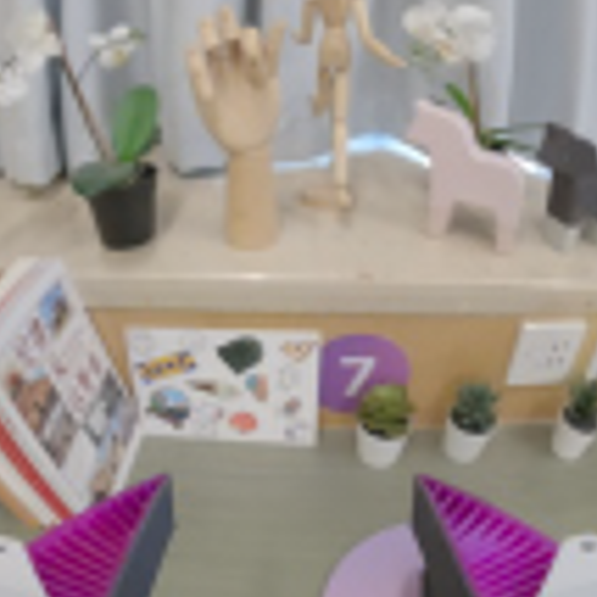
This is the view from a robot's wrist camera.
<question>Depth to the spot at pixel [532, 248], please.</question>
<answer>Around 0.546 m.</answer>
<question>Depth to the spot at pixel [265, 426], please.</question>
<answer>Around 0.561 m.</answer>
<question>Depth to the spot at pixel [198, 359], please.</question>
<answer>Around 0.526 m.</answer>
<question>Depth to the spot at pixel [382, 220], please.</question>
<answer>Around 0.598 m.</answer>
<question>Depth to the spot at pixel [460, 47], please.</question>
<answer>Around 0.489 m.</answer>
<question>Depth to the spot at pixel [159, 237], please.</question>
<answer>Around 0.556 m.</answer>
